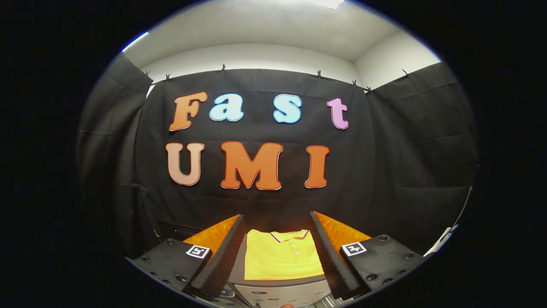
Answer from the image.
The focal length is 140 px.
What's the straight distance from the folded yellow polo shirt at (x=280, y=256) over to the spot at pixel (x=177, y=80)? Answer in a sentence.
The spot at pixel (x=177, y=80) lies at a distance from the folded yellow polo shirt at (x=280, y=256) of about 163.8 cm.
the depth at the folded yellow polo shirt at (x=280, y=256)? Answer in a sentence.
The depth of the folded yellow polo shirt at (x=280, y=256) is 34.6 cm.
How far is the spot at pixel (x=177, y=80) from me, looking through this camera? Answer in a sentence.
Relative to the camera, the spot at pixel (x=177, y=80) sits at a depth of 85.4 cm.
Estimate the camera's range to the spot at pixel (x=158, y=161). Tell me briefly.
The spot at pixel (x=158, y=161) sits 78.4 cm from the camera.
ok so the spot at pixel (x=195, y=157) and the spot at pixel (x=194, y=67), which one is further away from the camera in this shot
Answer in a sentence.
Given the spot at pixel (x=195, y=157) and the spot at pixel (x=194, y=67), the farther one from the lens is the spot at pixel (x=194, y=67).
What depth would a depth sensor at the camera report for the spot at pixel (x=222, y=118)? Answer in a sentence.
The distance from the camera to the spot at pixel (x=222, y=118) is 86.5 cm.
